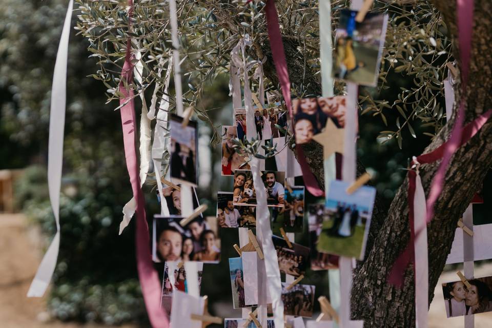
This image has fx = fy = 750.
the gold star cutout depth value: 1.50m
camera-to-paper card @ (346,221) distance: 1.45m
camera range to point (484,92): 1.62m
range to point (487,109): 1.62m
